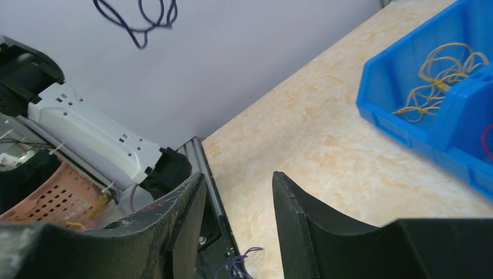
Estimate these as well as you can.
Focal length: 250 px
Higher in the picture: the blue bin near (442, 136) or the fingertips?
The blue bin near (442, 136).

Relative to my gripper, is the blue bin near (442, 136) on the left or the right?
Right.

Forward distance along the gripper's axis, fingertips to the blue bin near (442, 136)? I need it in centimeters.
Around 10.5 centimeters.

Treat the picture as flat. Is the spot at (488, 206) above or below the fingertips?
Below.

